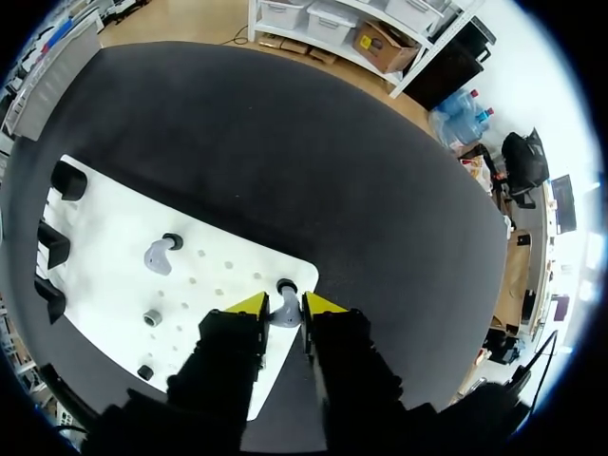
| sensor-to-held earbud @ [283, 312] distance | 9.1 cm |
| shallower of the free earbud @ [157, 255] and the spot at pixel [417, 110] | The free earbud @ [157, 255] |
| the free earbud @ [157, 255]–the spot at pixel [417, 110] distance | 173.2 cm |
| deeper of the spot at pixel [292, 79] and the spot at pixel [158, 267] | The spot at pixel [292, 79] |
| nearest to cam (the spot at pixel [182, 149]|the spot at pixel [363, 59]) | The spot at pixel [182, 149] |
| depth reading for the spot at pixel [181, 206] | 12.9 cm |
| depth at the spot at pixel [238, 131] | 14.1 cm |
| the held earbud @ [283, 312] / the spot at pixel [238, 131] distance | 13.0 cm |
